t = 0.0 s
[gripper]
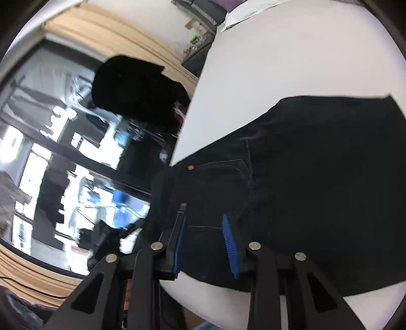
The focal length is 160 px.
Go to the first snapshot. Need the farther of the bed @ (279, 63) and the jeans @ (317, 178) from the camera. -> The bed
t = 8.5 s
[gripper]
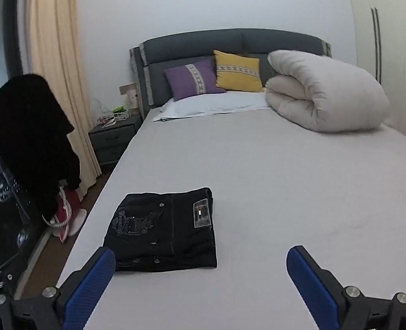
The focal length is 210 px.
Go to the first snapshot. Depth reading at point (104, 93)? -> 91.7 centimeters
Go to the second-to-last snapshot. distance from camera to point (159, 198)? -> 38.5 centimeters
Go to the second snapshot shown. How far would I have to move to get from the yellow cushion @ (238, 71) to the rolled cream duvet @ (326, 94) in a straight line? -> 98.0 centimeters
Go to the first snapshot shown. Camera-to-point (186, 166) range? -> 36.9 centimeters
